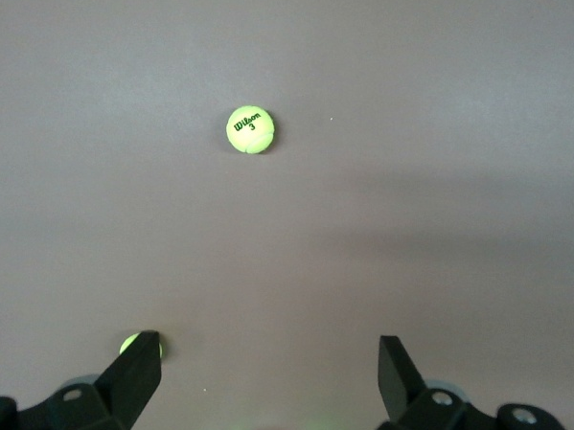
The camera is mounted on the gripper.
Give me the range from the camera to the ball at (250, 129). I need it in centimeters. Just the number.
52.4

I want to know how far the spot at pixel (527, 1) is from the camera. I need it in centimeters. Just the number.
53.1

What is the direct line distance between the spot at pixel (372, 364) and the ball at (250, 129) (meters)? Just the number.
0.459

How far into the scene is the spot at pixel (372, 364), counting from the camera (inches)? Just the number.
26.0

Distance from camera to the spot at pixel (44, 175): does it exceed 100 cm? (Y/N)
N

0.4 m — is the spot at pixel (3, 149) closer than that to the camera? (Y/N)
N

